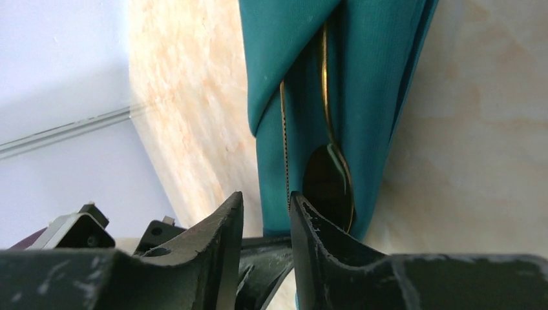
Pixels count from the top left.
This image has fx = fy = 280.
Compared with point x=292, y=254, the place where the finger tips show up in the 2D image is higher.
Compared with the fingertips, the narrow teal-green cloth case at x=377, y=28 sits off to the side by 3.0 centimeters right.
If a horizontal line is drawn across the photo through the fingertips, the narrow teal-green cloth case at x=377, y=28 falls above it.
